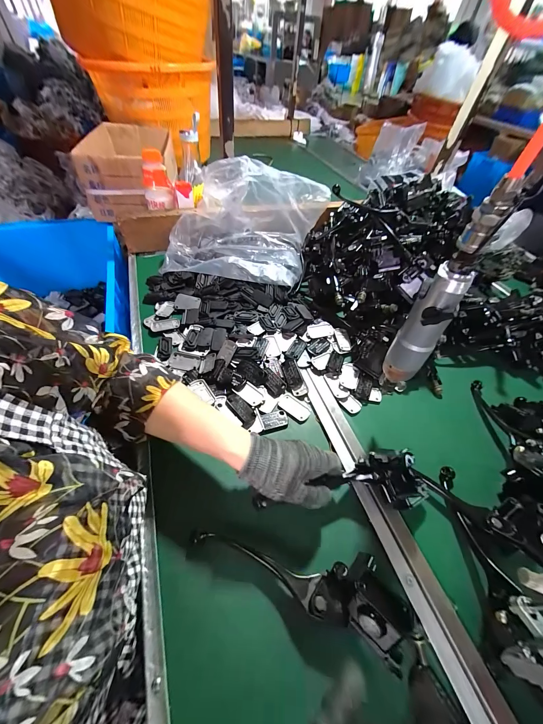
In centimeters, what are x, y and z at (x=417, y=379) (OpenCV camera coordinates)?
(26.8, 3.2, 47.9)

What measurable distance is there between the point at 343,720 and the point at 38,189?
99.96 inches

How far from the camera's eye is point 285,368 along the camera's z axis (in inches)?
17.93

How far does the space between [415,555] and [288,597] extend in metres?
0.154

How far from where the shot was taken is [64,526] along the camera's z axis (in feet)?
0.547

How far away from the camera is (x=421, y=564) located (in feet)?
0.983

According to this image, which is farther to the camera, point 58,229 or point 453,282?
point 58,229

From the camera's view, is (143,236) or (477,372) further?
(143,236)

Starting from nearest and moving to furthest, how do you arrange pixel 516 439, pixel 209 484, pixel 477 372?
1. pixel 209 484
2. pixel 516 439
3. pixel 477 372

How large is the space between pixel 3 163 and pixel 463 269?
236.3 cm

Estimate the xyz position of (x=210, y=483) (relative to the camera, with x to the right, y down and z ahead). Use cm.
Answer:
(-8.1, 16.0, 34.4)

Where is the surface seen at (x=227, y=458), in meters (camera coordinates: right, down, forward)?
(-0.046, 0.101, 0.275)

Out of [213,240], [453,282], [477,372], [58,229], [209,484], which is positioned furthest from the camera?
[58,229]

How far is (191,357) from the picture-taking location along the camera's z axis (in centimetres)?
46.0

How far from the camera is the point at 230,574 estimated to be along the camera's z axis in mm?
285

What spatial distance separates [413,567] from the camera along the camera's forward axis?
0.982 feet

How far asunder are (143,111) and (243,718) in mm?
1519

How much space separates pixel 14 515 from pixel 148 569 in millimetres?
179

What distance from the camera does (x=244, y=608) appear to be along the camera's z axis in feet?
0.892

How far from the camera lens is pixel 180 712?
22.5 centimetres

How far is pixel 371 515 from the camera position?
13.16 inches

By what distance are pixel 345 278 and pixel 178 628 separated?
0.604 metres

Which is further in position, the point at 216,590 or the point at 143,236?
the point at 143,236
